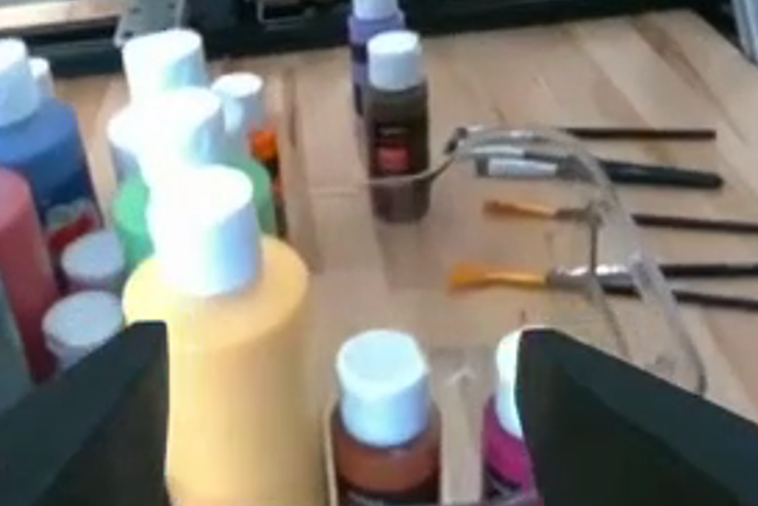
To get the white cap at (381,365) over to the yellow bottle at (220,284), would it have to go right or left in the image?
left
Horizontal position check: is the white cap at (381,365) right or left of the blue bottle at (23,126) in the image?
right
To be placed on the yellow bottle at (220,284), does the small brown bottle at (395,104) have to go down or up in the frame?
down
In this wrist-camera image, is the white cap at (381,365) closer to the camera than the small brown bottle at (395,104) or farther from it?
closer
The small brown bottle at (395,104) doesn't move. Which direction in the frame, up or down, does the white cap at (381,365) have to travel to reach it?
up
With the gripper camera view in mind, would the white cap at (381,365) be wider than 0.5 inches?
Yes
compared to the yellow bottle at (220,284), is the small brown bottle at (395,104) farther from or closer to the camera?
farther
